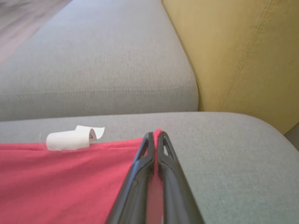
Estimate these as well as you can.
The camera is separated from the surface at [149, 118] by 28cm.
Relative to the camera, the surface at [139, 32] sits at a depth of 53cm.
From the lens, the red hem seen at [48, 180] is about 16cm away.
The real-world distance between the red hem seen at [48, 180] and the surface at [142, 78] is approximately 28cm.
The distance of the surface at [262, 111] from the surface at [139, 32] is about 44cm.
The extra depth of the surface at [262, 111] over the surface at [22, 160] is 20cm.
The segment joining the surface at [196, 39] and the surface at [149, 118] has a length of 32cm.
